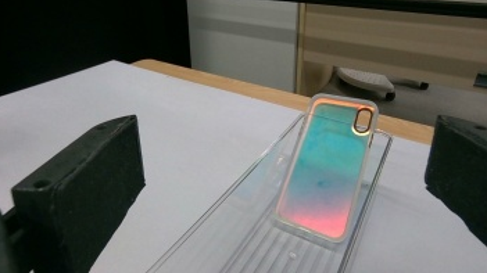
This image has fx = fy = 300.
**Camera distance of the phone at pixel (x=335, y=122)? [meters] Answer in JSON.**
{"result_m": 0.323}

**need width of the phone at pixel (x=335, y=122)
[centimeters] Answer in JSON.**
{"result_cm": 7.0}

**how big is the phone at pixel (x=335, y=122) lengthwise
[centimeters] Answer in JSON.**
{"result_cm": 14.5}

